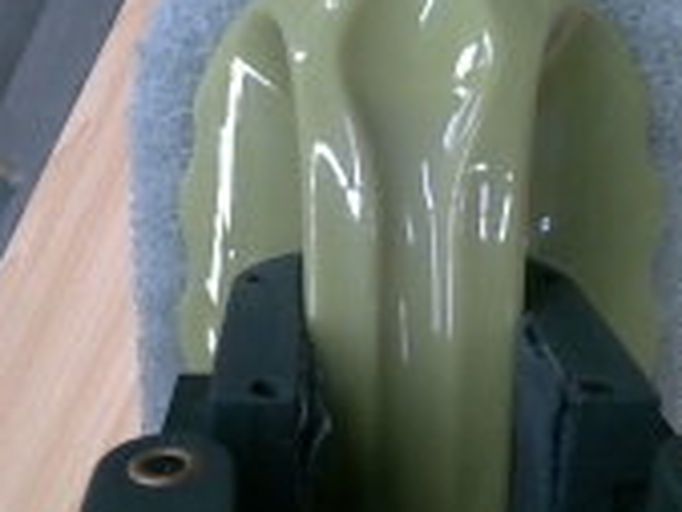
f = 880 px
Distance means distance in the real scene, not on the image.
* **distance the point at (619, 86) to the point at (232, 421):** 2.4 inches
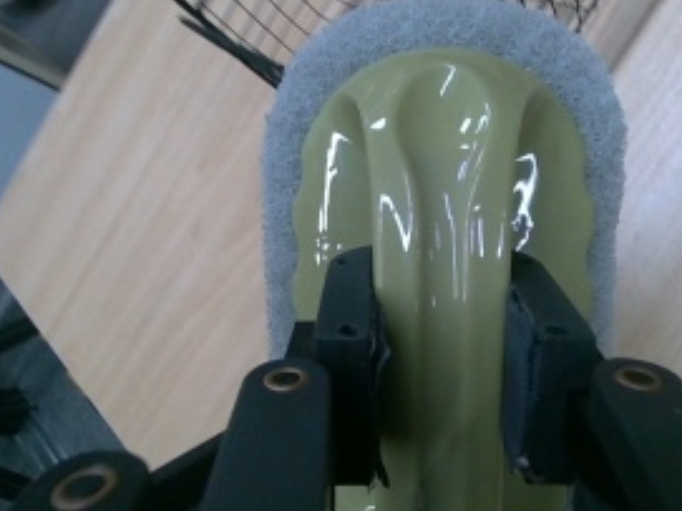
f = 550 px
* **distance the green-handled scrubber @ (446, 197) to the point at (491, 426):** 1.5 inches
